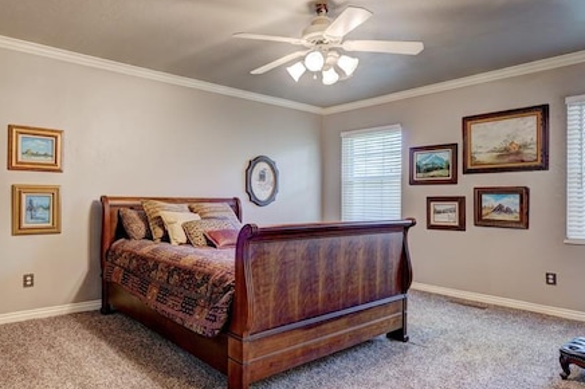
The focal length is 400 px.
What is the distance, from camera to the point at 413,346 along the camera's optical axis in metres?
3.19

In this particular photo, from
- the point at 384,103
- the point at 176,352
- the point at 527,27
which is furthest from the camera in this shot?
the point at 384,103

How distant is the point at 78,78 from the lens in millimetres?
3850

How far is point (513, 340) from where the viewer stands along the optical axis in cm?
342

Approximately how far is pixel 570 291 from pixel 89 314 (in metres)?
4.71

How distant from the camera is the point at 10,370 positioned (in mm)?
2414

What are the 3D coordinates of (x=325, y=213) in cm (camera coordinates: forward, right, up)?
(640, 49, -32)

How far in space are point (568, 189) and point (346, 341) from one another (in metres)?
2.87

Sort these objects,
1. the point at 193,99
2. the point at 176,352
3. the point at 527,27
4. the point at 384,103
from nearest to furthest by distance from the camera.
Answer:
the point at 176,352 → the point at 527,27 → the point at 193,99 → the point at 384,103

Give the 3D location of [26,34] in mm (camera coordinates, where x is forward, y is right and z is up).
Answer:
(3326, -2307, 1386)

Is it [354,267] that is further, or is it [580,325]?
[580,325]

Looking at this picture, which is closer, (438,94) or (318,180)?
(438,94)

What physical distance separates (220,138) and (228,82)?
27.1 inches

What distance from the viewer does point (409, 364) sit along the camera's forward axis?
2.85 m

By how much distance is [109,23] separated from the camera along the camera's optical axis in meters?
3.18

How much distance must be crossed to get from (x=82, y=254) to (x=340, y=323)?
8.84ft

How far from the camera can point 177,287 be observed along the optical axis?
265 centimetres

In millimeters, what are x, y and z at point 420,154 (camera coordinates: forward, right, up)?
(5264, 1579, 485)

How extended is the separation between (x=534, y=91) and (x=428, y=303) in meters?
2.44

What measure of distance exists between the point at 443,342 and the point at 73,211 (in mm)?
3565

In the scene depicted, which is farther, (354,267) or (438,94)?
(438,94)

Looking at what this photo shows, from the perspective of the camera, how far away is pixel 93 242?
3.94m

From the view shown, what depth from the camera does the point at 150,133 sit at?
14.4ft
